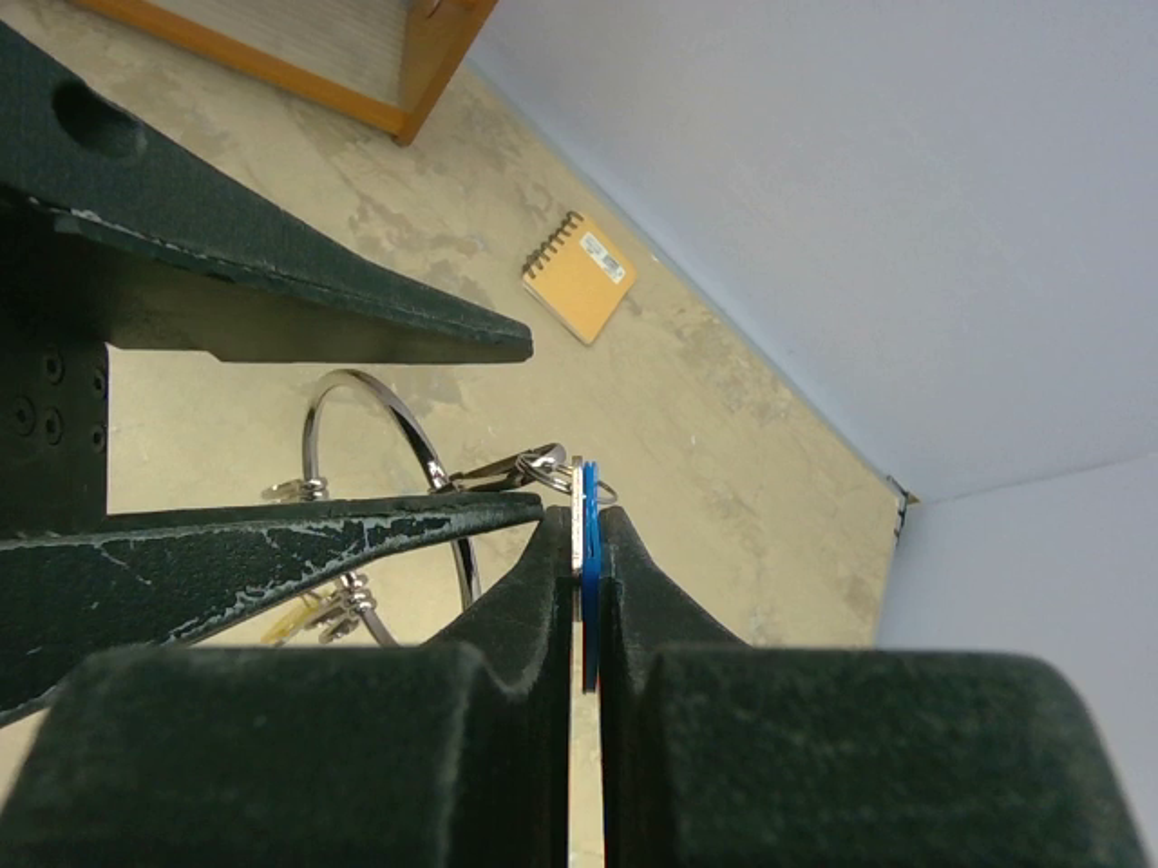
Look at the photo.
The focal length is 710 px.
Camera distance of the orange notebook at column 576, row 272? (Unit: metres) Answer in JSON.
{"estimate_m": 0.616}
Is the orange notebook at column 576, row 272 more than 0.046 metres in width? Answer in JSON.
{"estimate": true}
